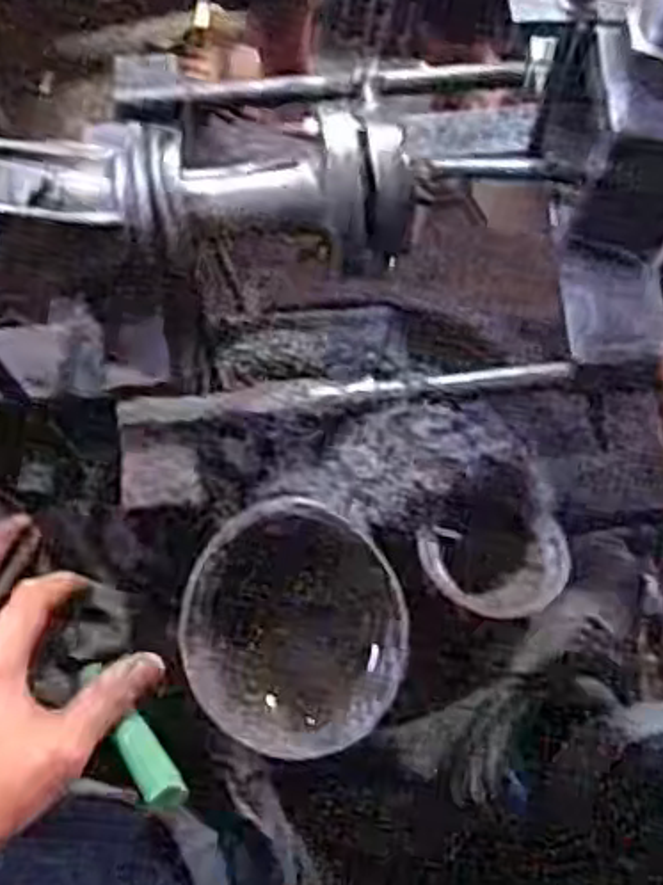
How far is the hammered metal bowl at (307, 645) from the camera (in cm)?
53.4
